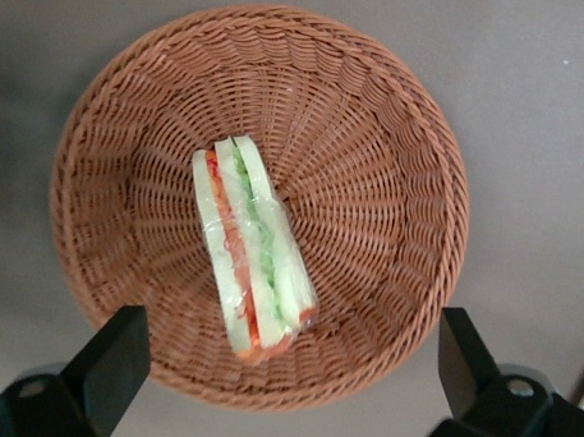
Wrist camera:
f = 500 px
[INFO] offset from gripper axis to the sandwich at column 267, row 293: Left by 0.026 m; down by 0.049 m
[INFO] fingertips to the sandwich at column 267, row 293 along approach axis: 0.122 m
